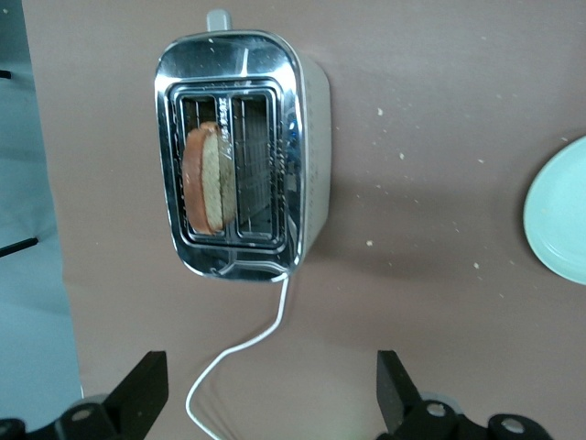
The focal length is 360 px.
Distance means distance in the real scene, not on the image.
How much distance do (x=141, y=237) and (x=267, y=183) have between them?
0.35m

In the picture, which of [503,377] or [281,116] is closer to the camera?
[281,116]

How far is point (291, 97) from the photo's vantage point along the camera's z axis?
1.045 ft

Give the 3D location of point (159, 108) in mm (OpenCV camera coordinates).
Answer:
(-136, -115, 351)

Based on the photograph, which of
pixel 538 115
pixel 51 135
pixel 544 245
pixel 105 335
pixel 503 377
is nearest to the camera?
pixel 538 115

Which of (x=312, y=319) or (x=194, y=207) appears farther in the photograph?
(x=312, y=319)

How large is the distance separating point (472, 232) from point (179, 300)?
49.4 cm

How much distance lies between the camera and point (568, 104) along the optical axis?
16.45 inches

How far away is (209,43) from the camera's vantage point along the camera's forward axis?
0.32 meters

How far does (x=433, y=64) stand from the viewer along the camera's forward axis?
440 millimetres

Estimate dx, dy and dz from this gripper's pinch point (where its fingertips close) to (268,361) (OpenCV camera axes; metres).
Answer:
(-0.038, 0.183, 0.467)

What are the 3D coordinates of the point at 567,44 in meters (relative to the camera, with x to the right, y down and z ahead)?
(0.309, -0.205, 0.402)

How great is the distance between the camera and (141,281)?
650mm

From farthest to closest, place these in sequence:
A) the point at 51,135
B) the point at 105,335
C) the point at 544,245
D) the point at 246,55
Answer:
1. the point at 105,335
2. the point at 51,135
3. the point at 544,245
4. the point at 246,55

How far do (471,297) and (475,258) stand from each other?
0.201 feet

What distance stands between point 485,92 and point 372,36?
157 mm

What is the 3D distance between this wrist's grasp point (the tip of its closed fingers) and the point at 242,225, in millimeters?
222

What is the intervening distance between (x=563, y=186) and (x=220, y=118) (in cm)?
42.0

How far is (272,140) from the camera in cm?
33.2

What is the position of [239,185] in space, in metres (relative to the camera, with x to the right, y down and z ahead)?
(-0.059, -0.040, 0.367)

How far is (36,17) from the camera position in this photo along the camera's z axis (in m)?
0.55

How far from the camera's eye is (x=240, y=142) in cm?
35.7

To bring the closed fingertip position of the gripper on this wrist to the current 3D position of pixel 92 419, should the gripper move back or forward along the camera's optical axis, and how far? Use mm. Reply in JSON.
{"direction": "back", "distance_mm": 63}

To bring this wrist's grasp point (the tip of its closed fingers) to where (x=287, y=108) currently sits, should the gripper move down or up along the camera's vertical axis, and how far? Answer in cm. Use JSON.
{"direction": "up", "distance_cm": 16.7}

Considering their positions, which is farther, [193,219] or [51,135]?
[51,135]

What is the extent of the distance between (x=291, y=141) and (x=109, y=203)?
1.428 ft

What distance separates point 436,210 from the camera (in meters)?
0.49
